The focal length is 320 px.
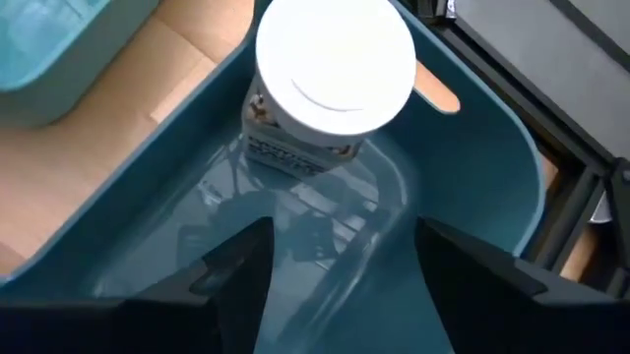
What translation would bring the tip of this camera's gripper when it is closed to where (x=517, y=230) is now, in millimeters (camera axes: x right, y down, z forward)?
(73, 3, 20)

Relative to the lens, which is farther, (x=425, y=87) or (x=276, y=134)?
(x=425, y=87)

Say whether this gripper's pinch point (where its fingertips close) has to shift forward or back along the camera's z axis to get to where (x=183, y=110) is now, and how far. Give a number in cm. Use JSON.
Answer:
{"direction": "forward", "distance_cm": 2.4}

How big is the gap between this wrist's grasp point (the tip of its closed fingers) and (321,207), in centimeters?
8.2

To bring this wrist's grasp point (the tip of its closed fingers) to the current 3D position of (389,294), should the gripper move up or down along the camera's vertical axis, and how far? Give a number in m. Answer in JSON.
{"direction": "down", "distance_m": 0.042}

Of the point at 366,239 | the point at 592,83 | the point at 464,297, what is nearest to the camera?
the point at 464,297

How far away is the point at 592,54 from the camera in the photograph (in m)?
0.24

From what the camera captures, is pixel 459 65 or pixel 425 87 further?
pixel 425 87

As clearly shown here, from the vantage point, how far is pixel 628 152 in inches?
9.08

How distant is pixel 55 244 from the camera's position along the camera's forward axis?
120 millimetres

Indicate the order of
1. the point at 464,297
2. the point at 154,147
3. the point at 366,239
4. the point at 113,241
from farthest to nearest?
the point at 366,239 > the point at 113,241 > the point at 154,147 > the point at 464,297

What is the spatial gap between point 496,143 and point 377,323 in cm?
10.1

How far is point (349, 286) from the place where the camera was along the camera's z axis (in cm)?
18.7

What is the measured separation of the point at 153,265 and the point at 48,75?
10.1 centimetres

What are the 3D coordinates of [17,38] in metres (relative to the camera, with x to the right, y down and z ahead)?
(-0.156, -0.073, 0.167)

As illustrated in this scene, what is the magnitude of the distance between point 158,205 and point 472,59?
8.21 inches

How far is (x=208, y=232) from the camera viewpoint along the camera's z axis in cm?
17.8

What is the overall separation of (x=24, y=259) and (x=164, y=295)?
0.16 metres

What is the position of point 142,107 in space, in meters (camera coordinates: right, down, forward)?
(-0.096, -0.039, 0.179)

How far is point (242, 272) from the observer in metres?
0.07

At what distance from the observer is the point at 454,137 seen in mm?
158

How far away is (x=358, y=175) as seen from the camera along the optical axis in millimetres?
196

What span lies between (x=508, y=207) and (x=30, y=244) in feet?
0.76

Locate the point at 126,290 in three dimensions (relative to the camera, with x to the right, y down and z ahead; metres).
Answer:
(-0.099, 0.060, 0.168)

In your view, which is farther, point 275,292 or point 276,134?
point 275,292

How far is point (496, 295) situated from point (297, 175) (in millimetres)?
125

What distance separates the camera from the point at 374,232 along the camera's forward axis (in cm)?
19.5
